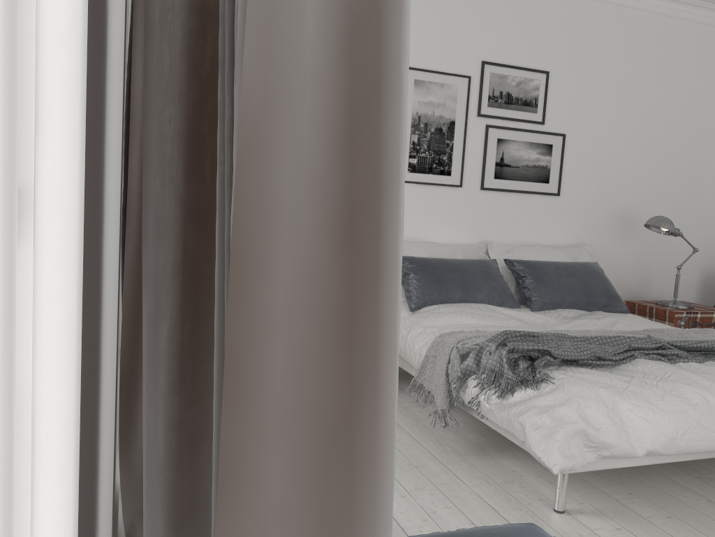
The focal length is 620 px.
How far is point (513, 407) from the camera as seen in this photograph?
2.52 m

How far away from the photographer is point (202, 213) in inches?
26.3

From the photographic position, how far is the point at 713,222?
5547 mm

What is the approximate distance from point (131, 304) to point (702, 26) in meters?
5.48

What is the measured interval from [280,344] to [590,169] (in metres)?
5.19

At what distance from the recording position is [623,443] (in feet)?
7.73

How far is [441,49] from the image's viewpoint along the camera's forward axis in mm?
4462

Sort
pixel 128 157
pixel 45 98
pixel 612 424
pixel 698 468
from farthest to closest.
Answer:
pixel 698 468, pixel 612 424, pixel 128 157, pixel 45 98

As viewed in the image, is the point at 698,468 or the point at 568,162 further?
the point at 568,162

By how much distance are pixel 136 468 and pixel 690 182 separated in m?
5.27

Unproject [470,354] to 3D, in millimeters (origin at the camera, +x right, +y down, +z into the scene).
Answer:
(535, 403, 2920)

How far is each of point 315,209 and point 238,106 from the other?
0.09 m

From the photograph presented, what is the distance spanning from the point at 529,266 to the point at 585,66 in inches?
69.4

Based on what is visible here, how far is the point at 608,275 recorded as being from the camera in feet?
17.1

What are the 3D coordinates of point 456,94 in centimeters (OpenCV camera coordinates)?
(72, -128, 453)

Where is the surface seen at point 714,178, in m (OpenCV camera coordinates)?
(3.17, -0.80, 5.49)

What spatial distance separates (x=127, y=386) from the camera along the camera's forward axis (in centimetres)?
165

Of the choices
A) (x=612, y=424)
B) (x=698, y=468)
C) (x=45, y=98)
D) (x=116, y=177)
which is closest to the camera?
(x=45, y=98)

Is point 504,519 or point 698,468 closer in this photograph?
point 504,519

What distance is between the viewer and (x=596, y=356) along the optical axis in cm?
292

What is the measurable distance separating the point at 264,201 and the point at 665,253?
5.81 m

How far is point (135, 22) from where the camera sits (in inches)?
60.6

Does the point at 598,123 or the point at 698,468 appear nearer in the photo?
the point at 698,468
